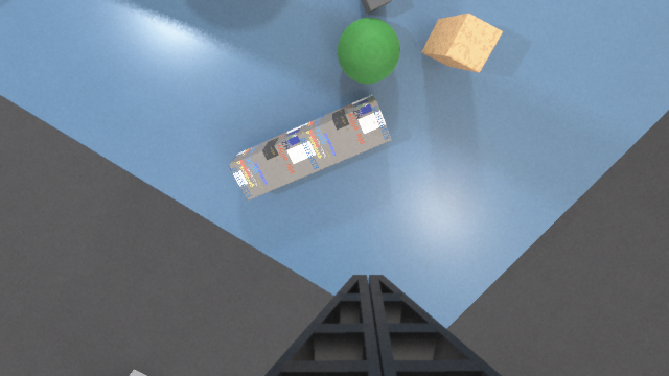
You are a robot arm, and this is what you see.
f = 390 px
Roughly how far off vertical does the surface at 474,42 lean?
about 90°
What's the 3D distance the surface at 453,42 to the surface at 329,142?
about 159 millimetres
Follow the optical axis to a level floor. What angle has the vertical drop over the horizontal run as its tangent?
about 69°
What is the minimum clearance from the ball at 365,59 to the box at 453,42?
about 31 millimetres
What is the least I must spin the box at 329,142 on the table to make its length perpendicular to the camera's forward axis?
about 24°
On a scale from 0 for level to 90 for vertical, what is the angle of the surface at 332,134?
about 0°
